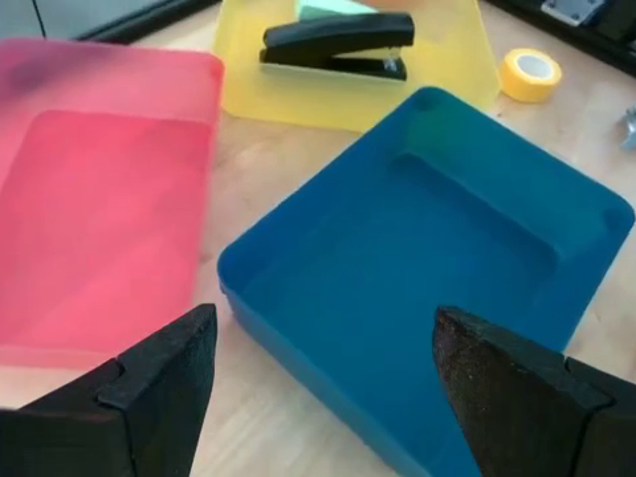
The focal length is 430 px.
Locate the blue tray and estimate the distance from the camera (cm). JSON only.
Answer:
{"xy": [436, 252], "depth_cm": 36.3}

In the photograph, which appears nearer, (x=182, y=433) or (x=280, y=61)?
(x=182, y=433)

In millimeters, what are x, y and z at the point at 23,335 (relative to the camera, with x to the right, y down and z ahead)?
(-199, 66, 270)

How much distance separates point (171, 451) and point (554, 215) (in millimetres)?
371

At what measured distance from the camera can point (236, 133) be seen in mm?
398

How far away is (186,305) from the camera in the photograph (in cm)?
30.2

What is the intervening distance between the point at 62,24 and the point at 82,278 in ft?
5.79

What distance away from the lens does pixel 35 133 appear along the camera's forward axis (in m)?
0.36

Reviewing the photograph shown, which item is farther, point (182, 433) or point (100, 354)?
point (100, 354)

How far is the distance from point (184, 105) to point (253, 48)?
0.14m

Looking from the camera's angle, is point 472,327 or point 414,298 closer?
point 472,327

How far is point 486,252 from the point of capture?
371mm

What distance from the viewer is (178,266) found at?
316 millimetres

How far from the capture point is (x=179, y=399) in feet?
0.25

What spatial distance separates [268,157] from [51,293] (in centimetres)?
20.9

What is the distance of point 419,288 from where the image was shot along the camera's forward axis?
1.123 ft

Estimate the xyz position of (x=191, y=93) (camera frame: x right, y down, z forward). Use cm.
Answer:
(-11.2, -12.8, 37.1)

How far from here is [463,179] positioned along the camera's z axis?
40.1 cm
